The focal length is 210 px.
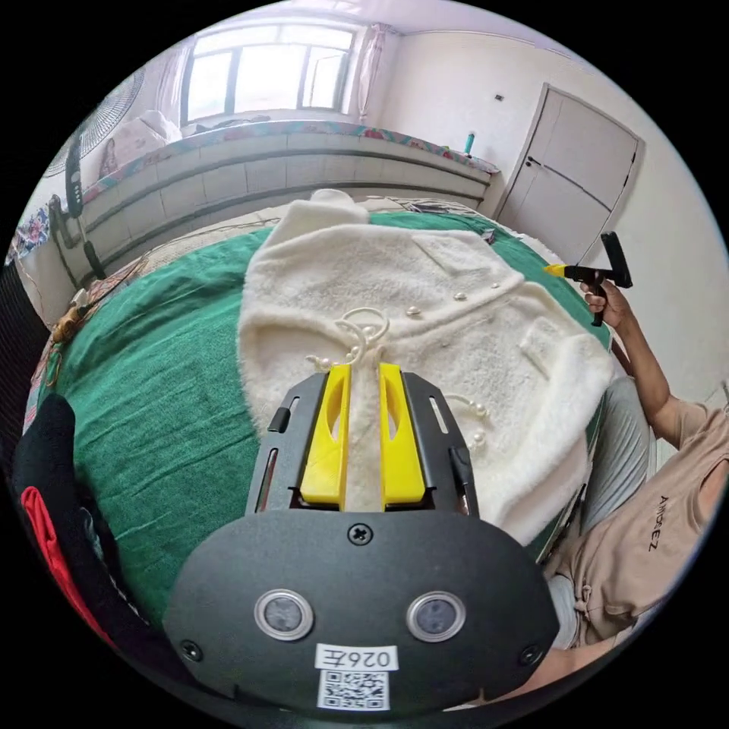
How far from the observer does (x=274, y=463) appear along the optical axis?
70mm

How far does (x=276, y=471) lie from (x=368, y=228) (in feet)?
1.416

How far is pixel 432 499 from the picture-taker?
0.060 meters

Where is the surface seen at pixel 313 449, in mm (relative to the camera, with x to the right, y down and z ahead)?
(-21, 29, 76)

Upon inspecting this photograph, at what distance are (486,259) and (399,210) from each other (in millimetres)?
367

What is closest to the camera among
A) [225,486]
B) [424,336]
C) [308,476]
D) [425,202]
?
[308,476]

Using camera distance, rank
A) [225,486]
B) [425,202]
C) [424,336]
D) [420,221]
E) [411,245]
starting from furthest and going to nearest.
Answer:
1. [425,202]
2. [420,221]
3. [411,245]
4. [424,336]
5. [225,486]

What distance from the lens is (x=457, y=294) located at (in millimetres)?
352

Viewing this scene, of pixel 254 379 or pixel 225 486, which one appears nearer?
pixel 225 486

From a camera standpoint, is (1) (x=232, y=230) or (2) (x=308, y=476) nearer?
(2) (x=308, y=476)

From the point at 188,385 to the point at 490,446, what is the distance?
0.368 meters

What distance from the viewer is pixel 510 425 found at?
238mm

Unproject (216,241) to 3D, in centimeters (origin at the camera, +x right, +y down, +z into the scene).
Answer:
(-37.4, -31.9, 38.6)

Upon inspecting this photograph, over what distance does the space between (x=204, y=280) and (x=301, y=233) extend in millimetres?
194

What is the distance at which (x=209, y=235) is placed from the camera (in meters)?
0.400

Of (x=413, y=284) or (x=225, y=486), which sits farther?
(x=413, y=284)

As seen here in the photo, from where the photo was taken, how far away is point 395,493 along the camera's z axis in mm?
63

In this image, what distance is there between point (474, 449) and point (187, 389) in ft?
1.119

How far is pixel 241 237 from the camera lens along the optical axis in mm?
362

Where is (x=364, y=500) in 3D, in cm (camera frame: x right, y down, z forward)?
(-0.4, 10.6, 15.8)

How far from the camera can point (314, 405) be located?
0.093 m

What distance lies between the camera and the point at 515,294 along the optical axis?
36.7cm

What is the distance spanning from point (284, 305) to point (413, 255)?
0.922 ft
